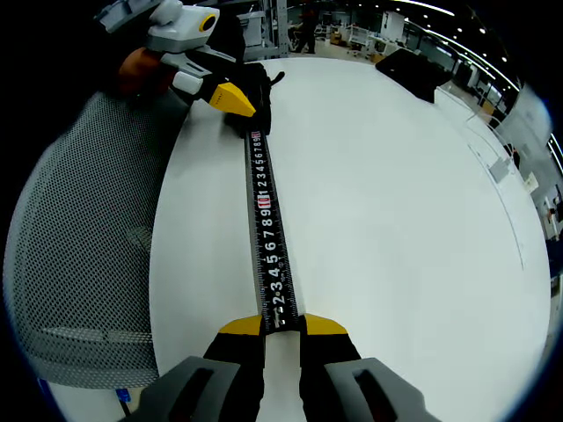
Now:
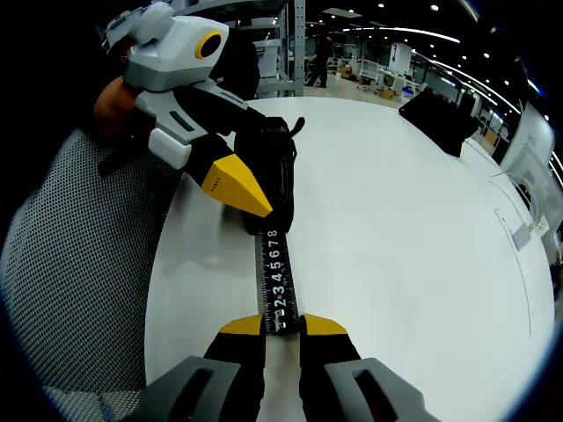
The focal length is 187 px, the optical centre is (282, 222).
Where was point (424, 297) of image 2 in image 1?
[386, 180]
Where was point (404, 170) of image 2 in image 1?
[368, 102]
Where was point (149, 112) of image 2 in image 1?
[172, 64]
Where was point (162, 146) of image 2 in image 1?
[183, 80]
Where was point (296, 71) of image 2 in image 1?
[279, 38]
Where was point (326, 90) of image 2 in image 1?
[315, 55]
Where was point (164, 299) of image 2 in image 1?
[175, 193]
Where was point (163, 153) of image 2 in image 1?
[183, 84]
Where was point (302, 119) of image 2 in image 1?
[282, 72]
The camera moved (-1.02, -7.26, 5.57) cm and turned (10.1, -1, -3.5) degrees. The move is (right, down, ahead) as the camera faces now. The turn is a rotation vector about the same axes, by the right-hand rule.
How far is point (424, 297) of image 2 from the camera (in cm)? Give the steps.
Match in image 1: (386, 180)
Lens distortion: too large to triangulate
Estimated depth ≈ 11.9 cm
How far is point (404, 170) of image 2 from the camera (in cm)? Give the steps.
Match in image 1: (368, 102)
Lens distortion: too large to triangulate
Estimated depth ≈ 21.2 cm
